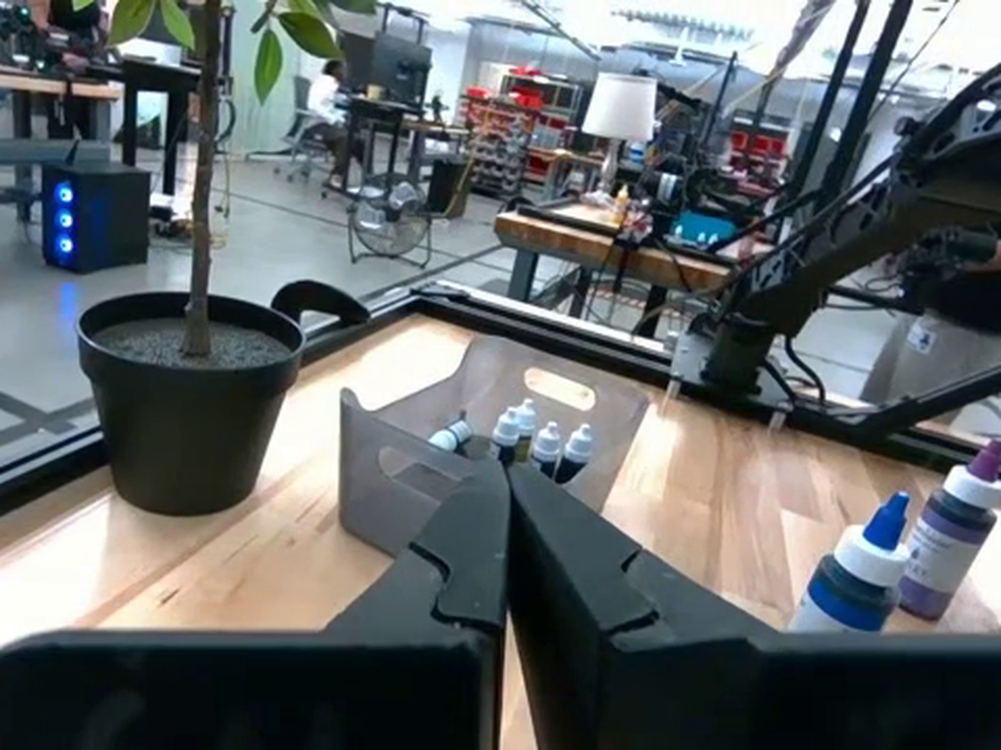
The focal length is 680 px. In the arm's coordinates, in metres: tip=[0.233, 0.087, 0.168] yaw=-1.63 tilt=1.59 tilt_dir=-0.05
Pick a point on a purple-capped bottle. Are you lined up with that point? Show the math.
Purple-capped bottle: at (958, 519)
Where the gripper would land, going straight down: below the image
Gap right in the image: about 0.319 m
Gap up in the image: about 0.262 m
Image right, in the arm's axes = (cos(yaw), sin(yaw)) = (cos(-1.63), sin(-1.63)) = (-0.059, -0.998)
Image up, in the arm's axes = (-sin(yaw), cos(yaw)) = (0.998, -0.059)
Move = gap right * image right + gap up * image up = 0.319 * (-0.059, -0.998) + 0.262 * (0.998, -0.059) = (0.243, -0.334) m
Target = tip + move = (0.233, 0.087) + (0.243, -0.334) = (0.476, -0.247) m
Distance to move = sqrt(0.243^2 + (-0.334)^2) = 0.413 m
Lined up (within 0.02 m)? 0.413 >= 0.02, so no
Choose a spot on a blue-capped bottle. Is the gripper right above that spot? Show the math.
Blue-capped bottle: at (847, 605)
Where the gripper would land, going straight down: below the image
Gap right in the image: about 0.193 m
Gap up in the image: about 0.161 m
Image right, in the arm's axes = (cos(yaw), sin(yaw)) = (cos(-1.63), sin(-1.63)) = (-0.059, -0.998)
Image up, in the arm's axes = (-sin(yaw), cos(yaw)) = (0.998, -0.059)
Move = gap right * image right + gap up * image up = 0.193 * (-0.059, -0.998) + 0.161 * (0.998, -0.059) = (0.149, -0.202) m
Target = tip + move = (0.233, 0.087) + (0.149, -0.202) = (0.382, -0.115) m
Distance to move = sqrt(0.149^2 + (-0.202)^2) = 0.251 m
Lined up (within 0.02 m)? 0.251 >= 0.02, so no
